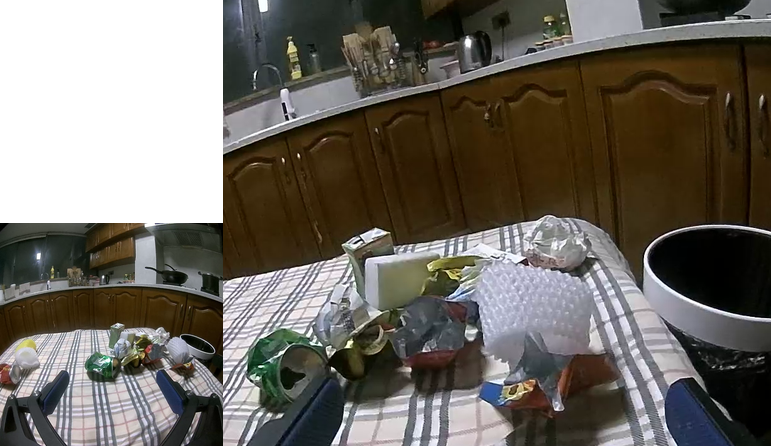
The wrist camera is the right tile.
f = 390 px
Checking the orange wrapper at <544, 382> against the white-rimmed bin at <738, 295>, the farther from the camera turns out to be the white-rimmed bin.
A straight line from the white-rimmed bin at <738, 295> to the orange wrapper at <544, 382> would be 0.31 metres long.
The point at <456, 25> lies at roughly 2.20 metres from the camera.
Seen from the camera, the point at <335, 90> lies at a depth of 1.77 metres.
